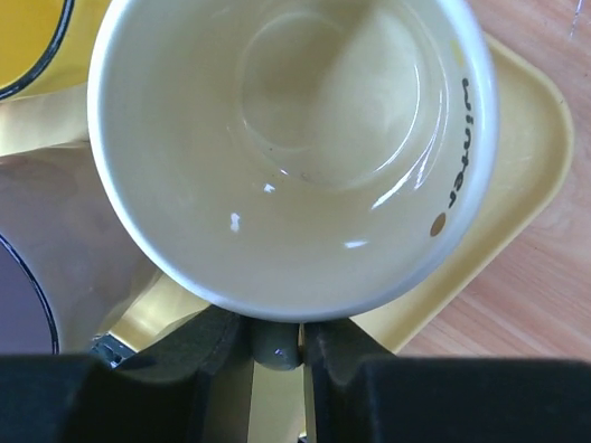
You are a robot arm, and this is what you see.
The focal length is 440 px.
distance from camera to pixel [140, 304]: 0.24 m
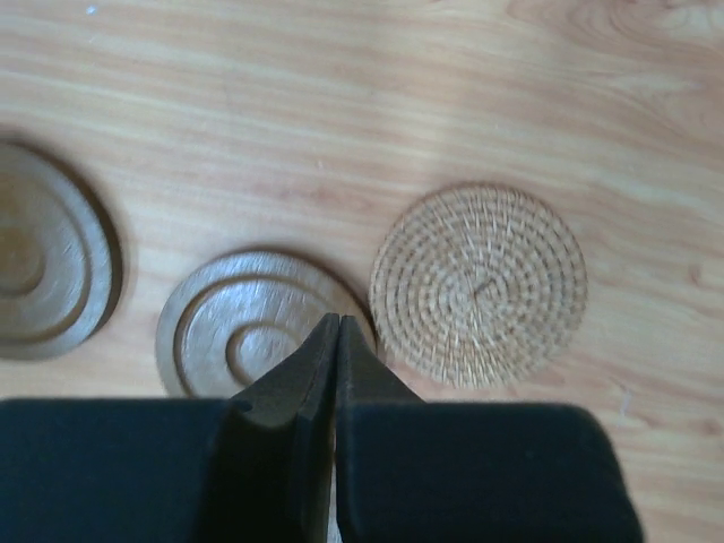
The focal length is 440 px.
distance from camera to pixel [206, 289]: 0.21 m
